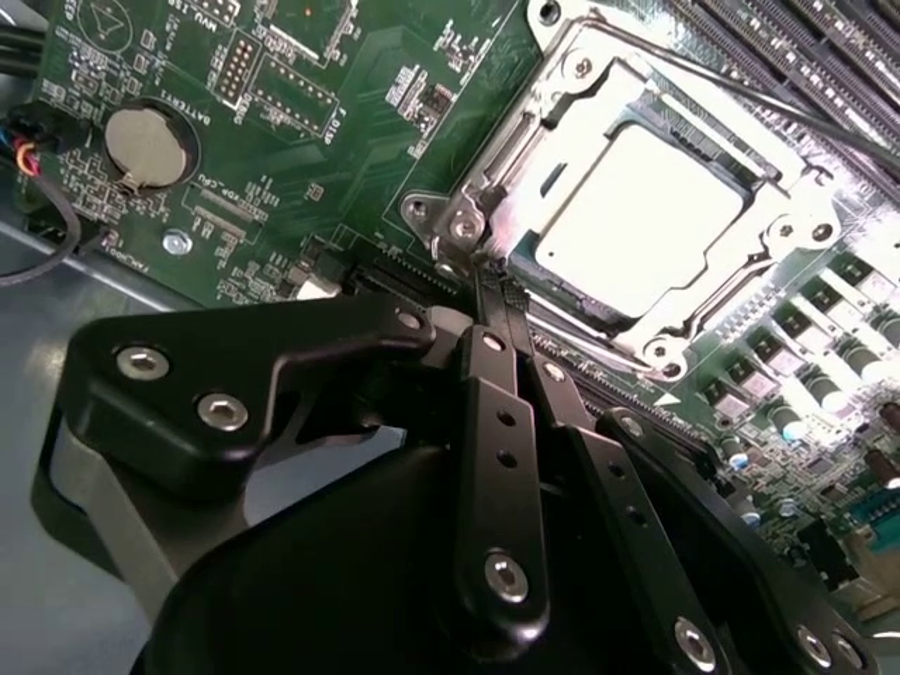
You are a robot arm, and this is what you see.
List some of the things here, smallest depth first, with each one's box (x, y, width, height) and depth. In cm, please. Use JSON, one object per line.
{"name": "black cable connector", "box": [3, 100, 88, 55], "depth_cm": 13.2}
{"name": "green motherboard", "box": [35, 0, 865, 547], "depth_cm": 13.9}

